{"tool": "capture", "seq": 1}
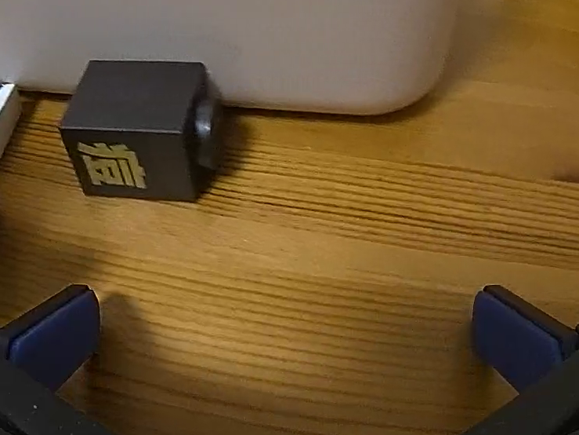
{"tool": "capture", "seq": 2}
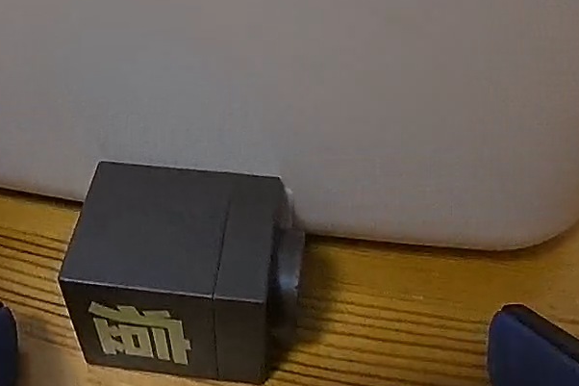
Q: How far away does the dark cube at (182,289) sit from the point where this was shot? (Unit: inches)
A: 5.1 inches
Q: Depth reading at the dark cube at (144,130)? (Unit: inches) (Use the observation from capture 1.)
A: 6.4 inches
